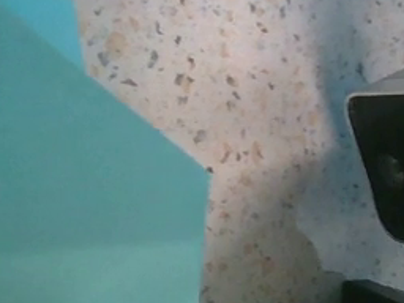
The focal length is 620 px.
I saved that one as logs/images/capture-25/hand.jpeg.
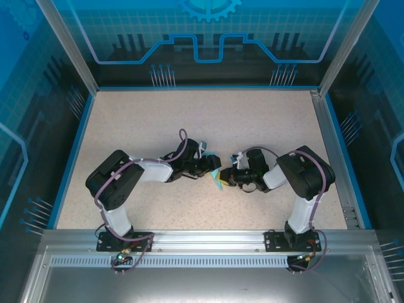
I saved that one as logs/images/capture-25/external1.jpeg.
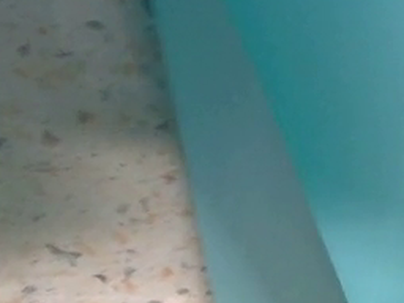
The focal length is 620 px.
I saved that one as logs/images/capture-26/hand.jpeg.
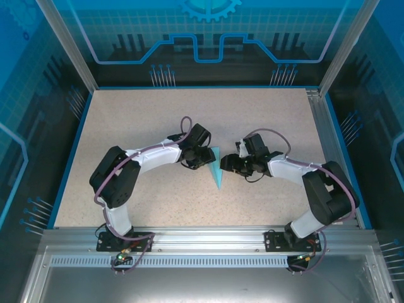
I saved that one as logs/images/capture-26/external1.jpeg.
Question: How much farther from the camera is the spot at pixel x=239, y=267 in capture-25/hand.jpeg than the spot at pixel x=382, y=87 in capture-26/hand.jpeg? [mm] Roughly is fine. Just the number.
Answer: 21

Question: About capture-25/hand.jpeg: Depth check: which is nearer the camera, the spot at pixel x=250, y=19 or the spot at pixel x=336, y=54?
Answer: spot at pixel x=250, y=19

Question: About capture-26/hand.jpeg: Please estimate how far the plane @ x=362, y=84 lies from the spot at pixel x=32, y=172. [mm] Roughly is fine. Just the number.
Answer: 67

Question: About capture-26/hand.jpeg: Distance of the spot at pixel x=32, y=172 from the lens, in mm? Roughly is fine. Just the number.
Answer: 115

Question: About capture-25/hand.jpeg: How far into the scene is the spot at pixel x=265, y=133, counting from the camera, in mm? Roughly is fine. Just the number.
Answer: 149

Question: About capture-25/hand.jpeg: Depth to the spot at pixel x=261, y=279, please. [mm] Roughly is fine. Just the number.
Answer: 154

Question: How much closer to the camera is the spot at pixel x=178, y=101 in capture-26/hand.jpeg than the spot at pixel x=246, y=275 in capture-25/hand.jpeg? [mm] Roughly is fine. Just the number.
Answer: 30

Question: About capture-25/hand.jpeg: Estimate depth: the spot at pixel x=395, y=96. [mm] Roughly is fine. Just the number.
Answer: 134

